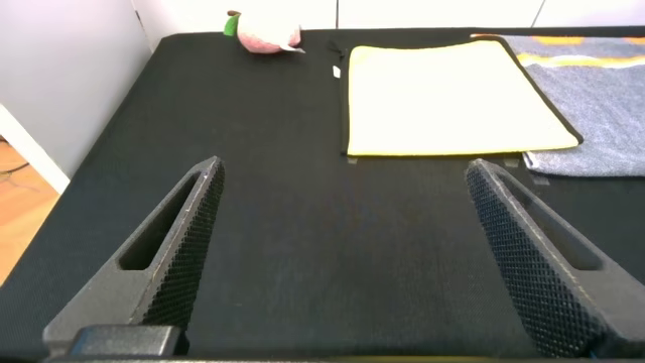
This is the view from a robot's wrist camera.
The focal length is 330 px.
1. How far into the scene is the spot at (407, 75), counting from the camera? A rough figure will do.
53 cm
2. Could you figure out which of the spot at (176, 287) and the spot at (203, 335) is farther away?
the spot at (203, 335)
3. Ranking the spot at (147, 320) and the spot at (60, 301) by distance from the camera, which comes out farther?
the spot at (60, 301)
